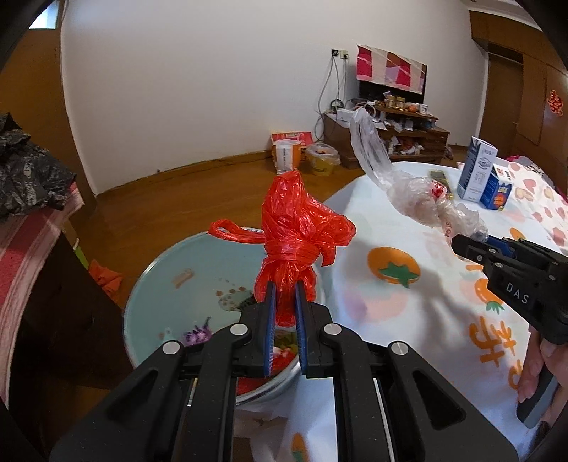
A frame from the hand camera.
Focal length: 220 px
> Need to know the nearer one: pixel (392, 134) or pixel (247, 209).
Pixel (247, 209) is nearer the lens.
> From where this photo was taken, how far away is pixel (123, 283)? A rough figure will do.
Estimated at 925 millimeters.
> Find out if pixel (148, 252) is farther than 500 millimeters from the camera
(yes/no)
Yes
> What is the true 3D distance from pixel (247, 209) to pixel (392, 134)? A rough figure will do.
roughly 1480 millimeters
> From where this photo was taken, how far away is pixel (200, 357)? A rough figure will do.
65 millimeters.
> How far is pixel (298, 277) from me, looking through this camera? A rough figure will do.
120 millimeters, roughly.
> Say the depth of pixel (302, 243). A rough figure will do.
Maybe 126 millimeters.
